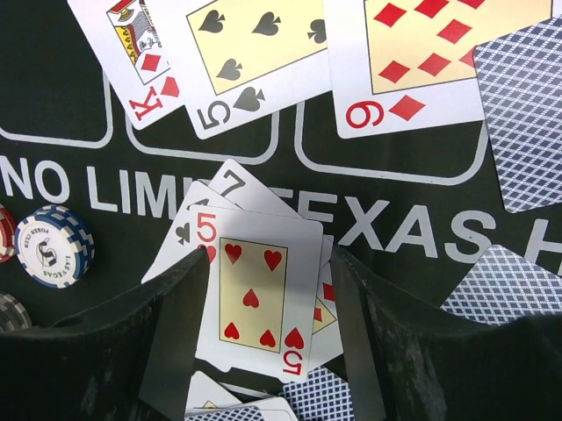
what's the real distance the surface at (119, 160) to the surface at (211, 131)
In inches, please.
2.0 inches.
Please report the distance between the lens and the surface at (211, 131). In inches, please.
5.8 inches.
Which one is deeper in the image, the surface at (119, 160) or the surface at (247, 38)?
The surface at (119, 160).
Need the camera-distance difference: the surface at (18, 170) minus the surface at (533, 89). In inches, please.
2.4 inches.
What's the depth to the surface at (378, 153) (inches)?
5.3 inches.
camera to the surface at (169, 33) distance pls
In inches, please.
5.5 inches.
